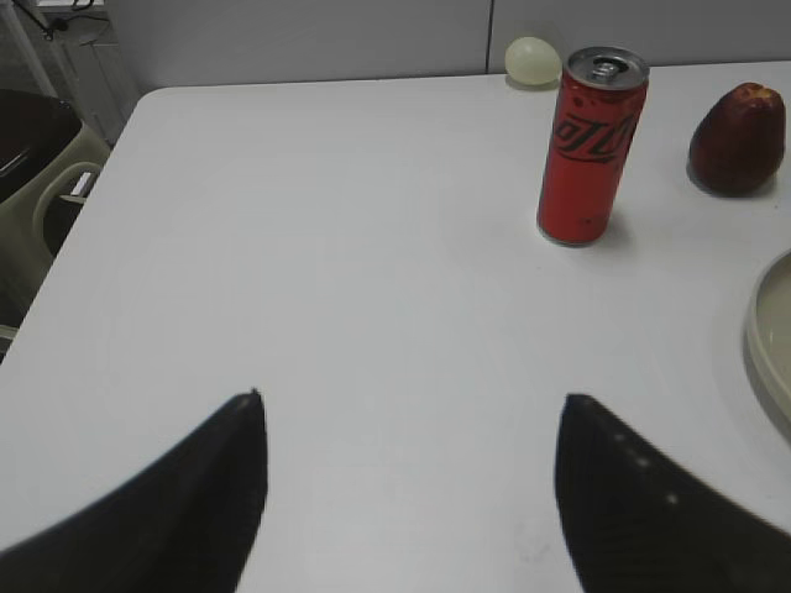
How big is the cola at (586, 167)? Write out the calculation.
True size ~ 14.3 cm
Edge pixels: (570, 246), (612, 48)
Size in pixels = sqrt((612 - 570)**2 + (246 - 48)**2) = 202 px
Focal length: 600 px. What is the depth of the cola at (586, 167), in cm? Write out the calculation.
Depth = focal length * true size / size in pixels = 600 * 14.3 / 202 = 42.5 cm
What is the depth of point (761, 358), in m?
0.36
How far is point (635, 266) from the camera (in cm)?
45.0
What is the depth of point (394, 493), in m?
0.33
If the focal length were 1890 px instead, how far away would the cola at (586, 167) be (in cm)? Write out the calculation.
Depth = focal length * true size / size in pixels = 1890 * 14.3 / 202 = 133.8 cm
